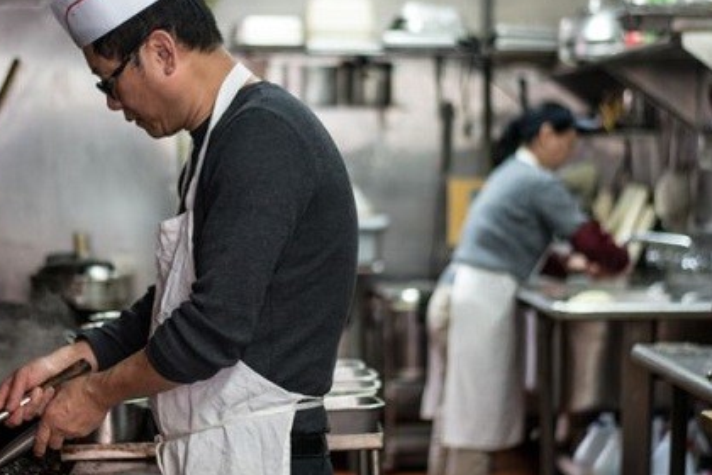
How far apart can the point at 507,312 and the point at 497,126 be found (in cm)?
215

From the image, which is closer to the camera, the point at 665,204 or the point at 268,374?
the point at 268,374

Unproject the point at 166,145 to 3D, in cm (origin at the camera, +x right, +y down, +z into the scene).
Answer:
(-74, -36, 560)

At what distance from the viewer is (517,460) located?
768 cm

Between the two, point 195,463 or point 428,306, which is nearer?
point 195,463

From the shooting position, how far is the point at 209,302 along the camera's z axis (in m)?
2.38

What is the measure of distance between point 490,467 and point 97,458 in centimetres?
482

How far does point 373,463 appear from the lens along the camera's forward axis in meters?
3.50

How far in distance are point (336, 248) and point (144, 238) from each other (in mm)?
3086

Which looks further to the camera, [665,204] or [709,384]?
[665,204]

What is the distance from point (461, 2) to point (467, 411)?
282 cm

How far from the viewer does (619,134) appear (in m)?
7.38

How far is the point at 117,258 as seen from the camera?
5.54 m

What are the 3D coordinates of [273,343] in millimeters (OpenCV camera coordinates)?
(-146, 188, 2551)

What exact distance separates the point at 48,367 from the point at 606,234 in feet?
12.4

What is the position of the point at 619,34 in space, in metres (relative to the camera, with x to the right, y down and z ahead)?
(1.15, -0.89, 6.36)

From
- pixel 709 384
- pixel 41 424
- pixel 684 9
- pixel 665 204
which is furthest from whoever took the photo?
pixel 665 204

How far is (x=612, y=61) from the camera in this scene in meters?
6.68

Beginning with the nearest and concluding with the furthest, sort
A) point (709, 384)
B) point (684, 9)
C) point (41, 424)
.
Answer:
point (41, 424), point (709, 384), point (684, 9)

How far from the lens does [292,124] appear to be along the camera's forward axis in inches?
99.0

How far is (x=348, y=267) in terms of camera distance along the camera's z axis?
103 inches

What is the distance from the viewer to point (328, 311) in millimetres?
2600

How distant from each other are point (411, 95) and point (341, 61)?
46 centimetres
